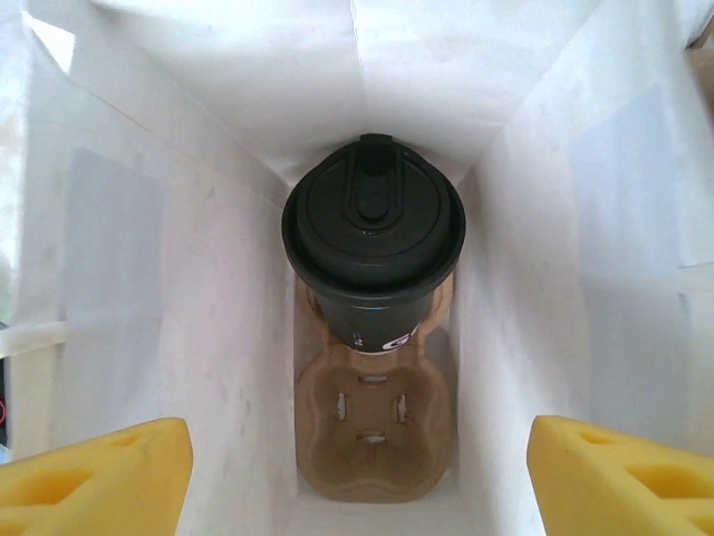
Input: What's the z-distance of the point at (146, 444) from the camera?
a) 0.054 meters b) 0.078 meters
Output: b
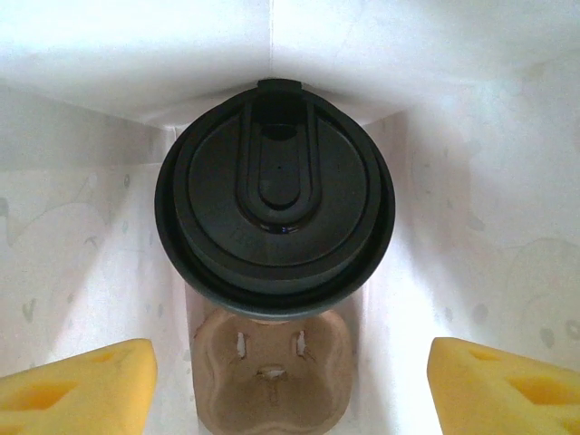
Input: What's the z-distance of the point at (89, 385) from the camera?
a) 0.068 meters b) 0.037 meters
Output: a
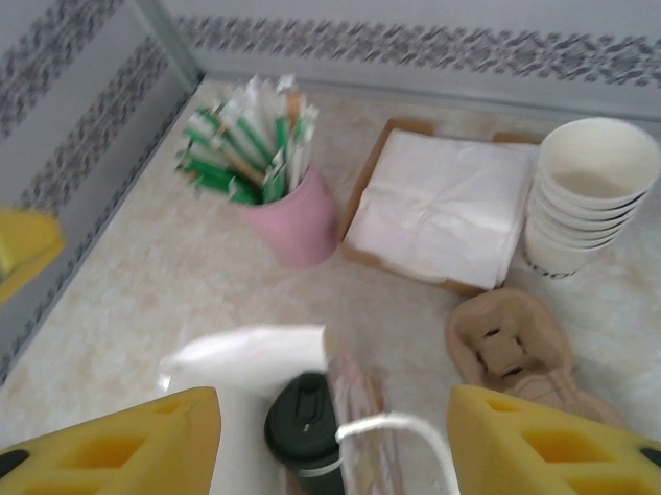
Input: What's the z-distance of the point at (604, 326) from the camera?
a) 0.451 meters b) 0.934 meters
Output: a
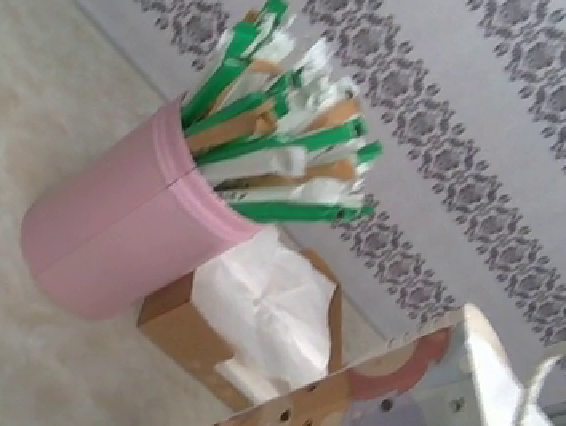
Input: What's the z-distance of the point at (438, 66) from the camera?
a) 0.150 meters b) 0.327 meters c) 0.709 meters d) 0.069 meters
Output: c
